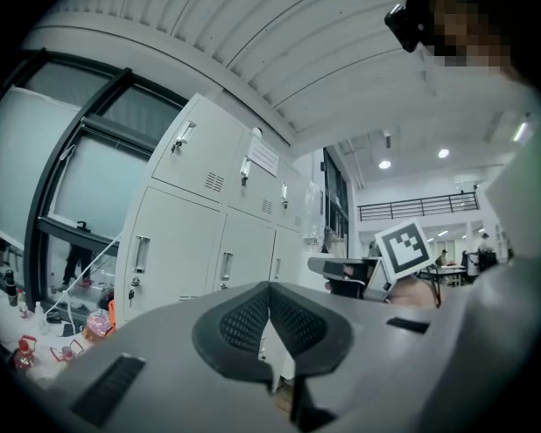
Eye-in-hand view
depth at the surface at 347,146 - 409.7 centimeters
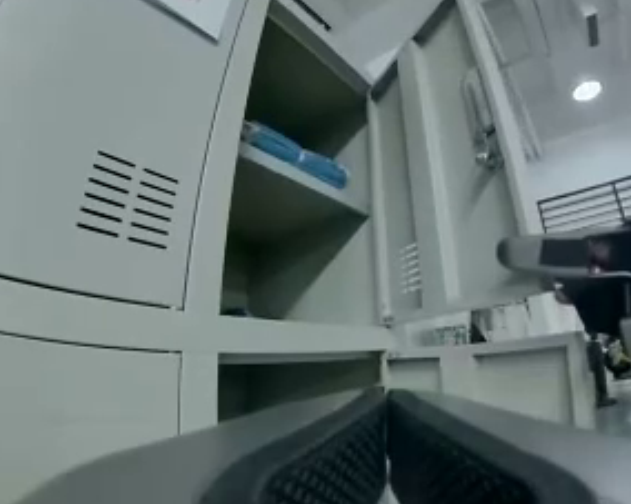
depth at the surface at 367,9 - 119.3 centimeters
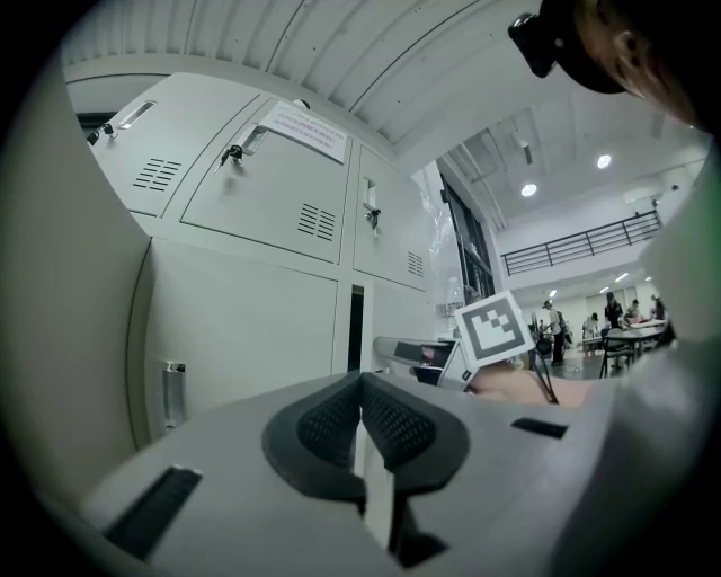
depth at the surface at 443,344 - 17.6 centimeters
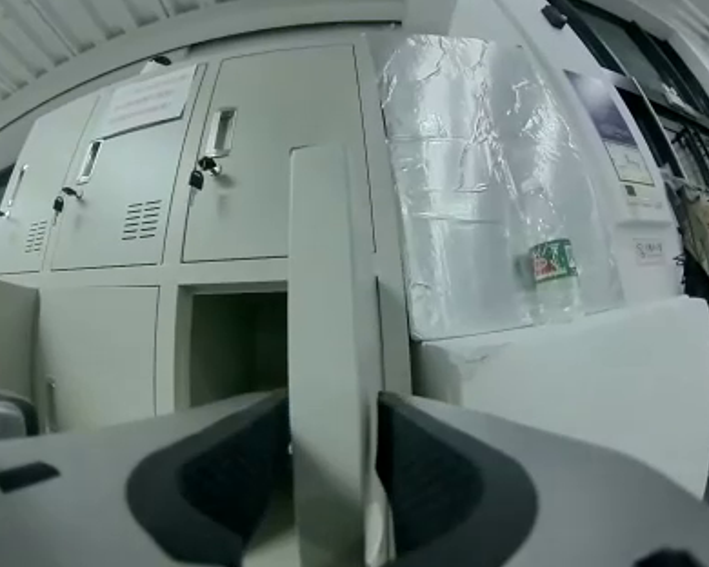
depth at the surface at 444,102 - 46.3 centimeters
